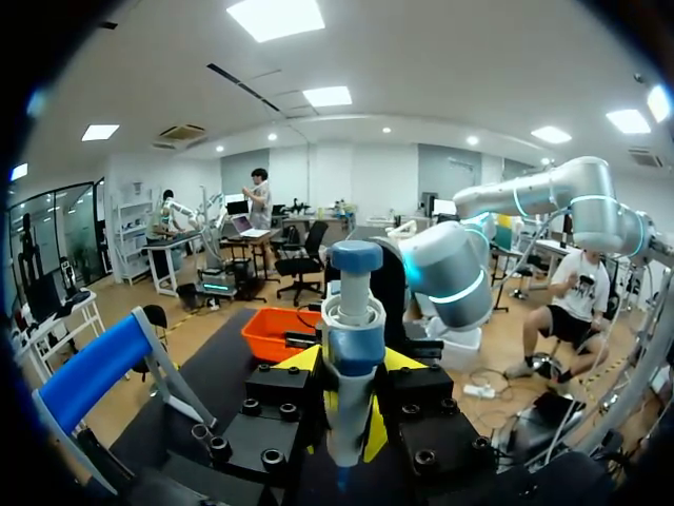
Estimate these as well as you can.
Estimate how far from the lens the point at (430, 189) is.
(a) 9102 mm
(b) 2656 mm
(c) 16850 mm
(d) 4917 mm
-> (d) 4917 mm
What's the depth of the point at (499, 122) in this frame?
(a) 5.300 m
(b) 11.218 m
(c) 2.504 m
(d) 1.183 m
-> (c) 2.504 m
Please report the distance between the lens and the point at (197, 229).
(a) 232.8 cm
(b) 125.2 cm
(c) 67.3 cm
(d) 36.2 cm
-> (a) 232.8 cm
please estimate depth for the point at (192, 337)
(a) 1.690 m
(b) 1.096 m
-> (a) 1.690 m
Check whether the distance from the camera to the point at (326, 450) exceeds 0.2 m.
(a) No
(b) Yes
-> (b) Yes
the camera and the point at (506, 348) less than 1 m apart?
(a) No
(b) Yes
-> (a) No
